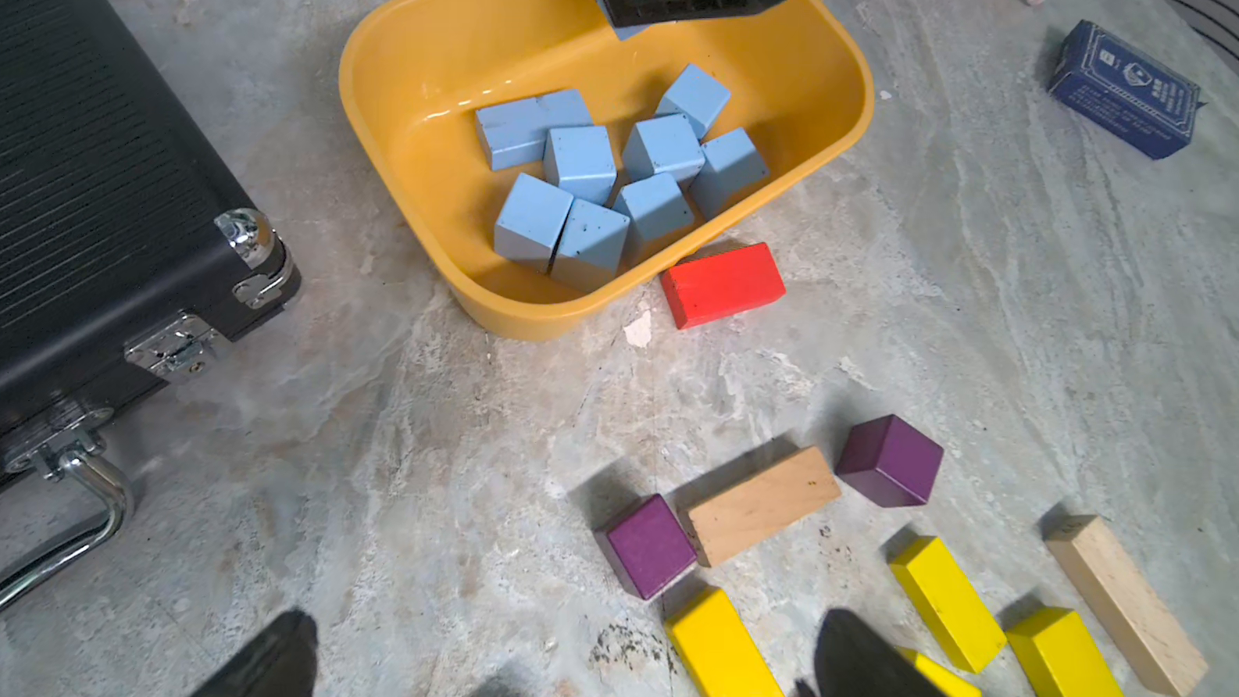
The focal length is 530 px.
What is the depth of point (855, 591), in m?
0.253
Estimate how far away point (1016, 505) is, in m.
0.279
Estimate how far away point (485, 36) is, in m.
0.287
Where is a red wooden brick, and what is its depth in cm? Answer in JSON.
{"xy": [721, 283], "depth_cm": 27.9}
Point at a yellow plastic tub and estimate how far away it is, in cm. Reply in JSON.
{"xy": [392, 94], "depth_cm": 26.8}
